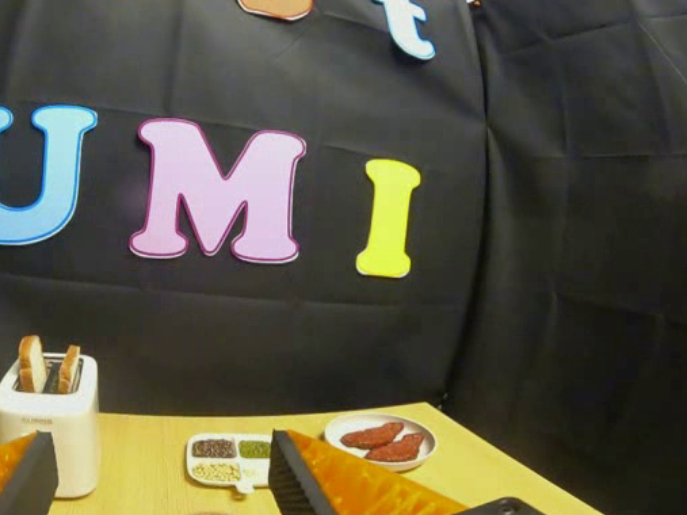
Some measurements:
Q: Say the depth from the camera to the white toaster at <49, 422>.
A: 365 millimeters.
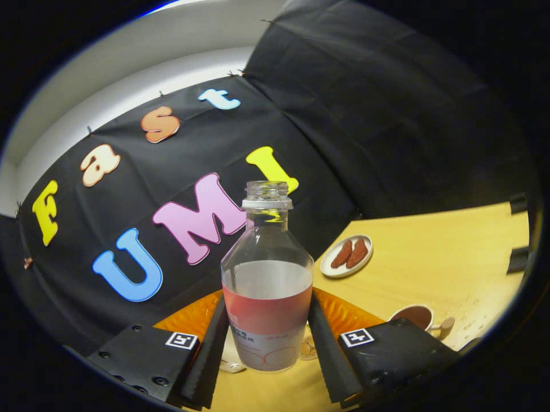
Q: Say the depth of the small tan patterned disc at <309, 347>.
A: 316 millimeters.
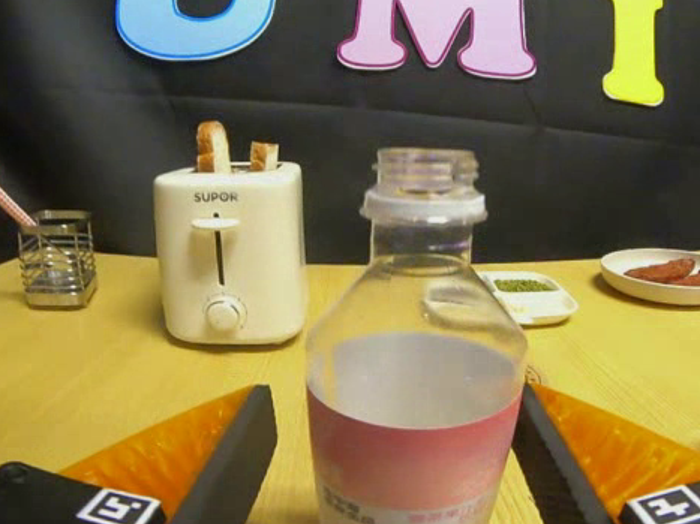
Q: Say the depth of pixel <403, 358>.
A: 115 millimeters.
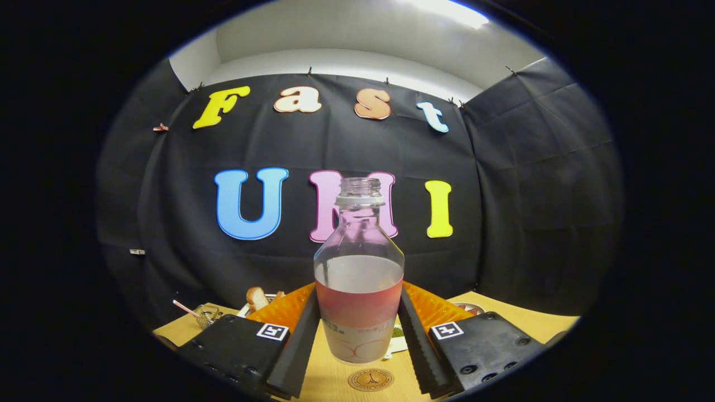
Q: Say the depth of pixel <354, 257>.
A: 101 millimeters.
